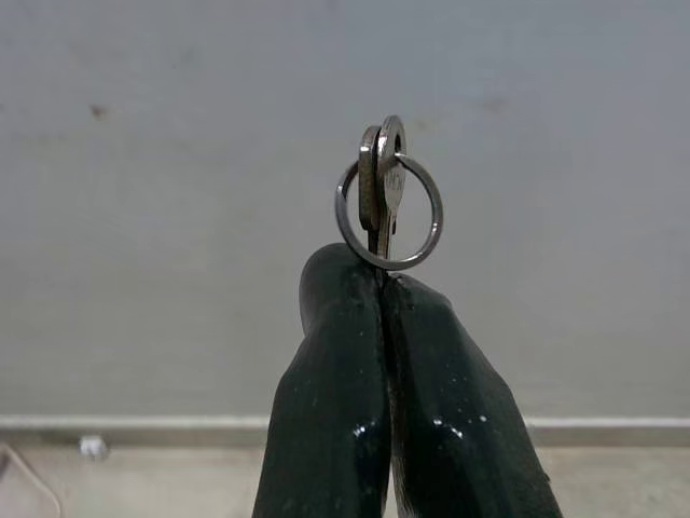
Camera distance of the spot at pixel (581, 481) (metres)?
Roughly 0.798 metres from the viewpoint.

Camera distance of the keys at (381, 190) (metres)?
Roughly 0.085 metres from the viewpoint.

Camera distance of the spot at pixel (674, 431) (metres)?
Roughly 0.860 metres from the viewpoint.

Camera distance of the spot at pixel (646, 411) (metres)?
Roughly 0.838 metres from the viewpoint.

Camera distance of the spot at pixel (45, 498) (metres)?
Roughly 0.742 metres from the viewpoint.

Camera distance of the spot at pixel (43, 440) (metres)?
Roughly 0.778 metres from the viewpoint.

